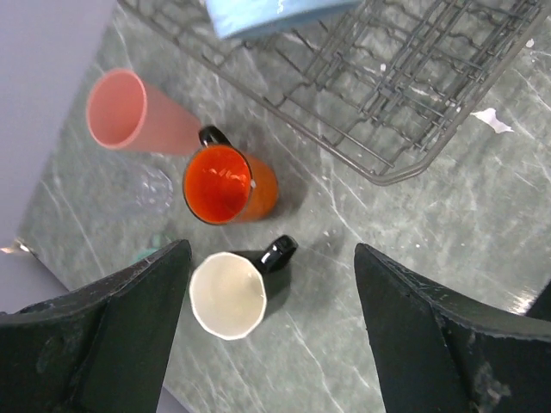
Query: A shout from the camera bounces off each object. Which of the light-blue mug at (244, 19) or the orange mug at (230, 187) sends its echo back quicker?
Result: the light-blue mug
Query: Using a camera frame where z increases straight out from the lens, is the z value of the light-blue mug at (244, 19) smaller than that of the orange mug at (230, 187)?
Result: yes
